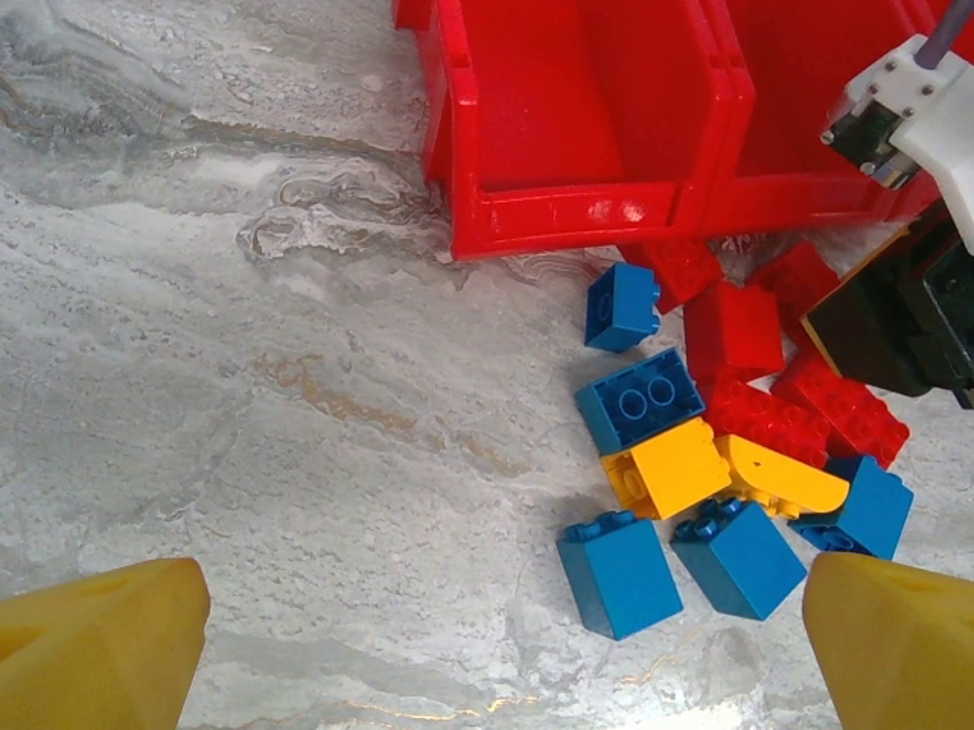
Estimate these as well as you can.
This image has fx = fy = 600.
the loose bricks_width ... 3.3 cm
the loose bricks real-world length ... 4.9 cm
the loose bricks camera depth ... 25.2 cm
